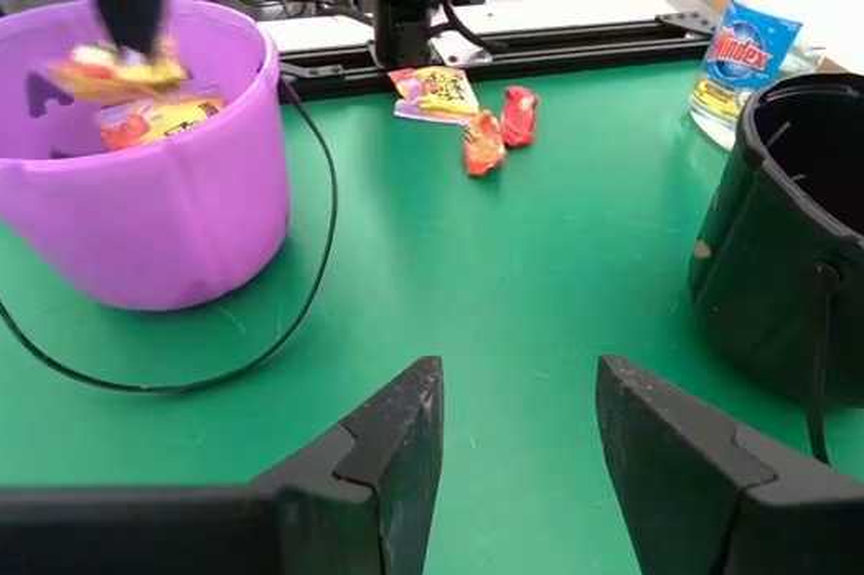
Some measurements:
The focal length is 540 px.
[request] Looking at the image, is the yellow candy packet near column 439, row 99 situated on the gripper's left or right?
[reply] left
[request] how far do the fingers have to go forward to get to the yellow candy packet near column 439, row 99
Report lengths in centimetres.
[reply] 43.4 cm
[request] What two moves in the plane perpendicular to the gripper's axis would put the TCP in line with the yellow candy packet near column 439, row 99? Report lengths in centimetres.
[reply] left 3.8 cm, up 5.0 cm
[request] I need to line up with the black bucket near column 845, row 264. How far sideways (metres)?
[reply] right 0.153 m
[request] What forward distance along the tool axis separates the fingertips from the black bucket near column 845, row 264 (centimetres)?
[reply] 12.5 cm
